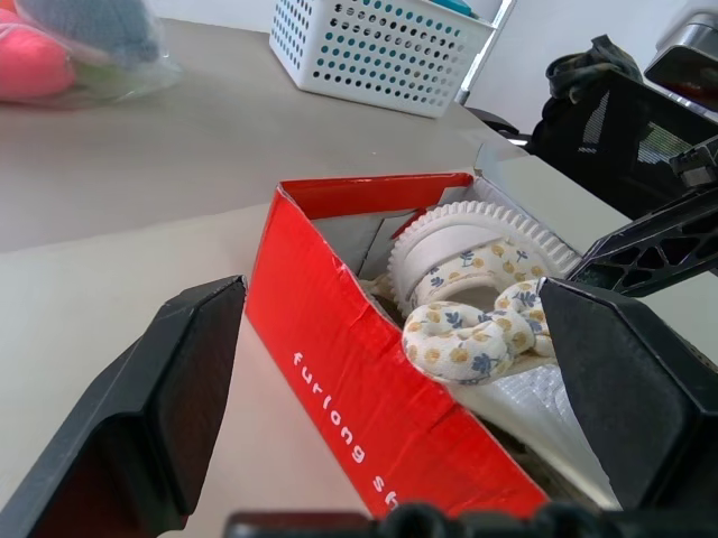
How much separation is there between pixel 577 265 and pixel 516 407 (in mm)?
74

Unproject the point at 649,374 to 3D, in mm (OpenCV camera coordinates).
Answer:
(45, 16, 67)

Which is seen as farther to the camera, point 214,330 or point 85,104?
point 85,104

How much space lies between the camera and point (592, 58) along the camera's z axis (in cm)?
97.4

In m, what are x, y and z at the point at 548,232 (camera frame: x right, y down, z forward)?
(0.091, -0.019, 0.212)

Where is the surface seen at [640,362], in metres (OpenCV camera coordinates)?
(0.045, 0.014, 0.070)

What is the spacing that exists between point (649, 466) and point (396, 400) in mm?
99

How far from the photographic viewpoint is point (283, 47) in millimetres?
504

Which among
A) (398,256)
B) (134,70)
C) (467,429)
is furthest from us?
(134,70)

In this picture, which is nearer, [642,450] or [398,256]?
[642,450]

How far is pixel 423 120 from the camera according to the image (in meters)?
0.551

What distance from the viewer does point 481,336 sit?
14.3cm

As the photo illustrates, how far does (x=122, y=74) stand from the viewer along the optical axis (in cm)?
31.1

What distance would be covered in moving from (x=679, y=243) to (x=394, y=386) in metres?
0.117

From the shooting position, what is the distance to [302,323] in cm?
19.0

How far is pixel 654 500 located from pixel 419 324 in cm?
8.9

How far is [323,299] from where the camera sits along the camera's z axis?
177 mm

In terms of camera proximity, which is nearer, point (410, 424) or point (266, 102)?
point (410, 424)

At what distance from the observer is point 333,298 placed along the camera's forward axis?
0.566 ft

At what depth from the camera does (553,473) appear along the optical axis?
0.170 m

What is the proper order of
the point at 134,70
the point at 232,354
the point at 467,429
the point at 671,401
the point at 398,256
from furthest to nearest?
the point at 134,70
the point at 398,256
the point at 467,429
the point at 232,354
the point at 671,401

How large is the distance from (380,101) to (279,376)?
1.309ft

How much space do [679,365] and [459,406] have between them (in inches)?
3.26
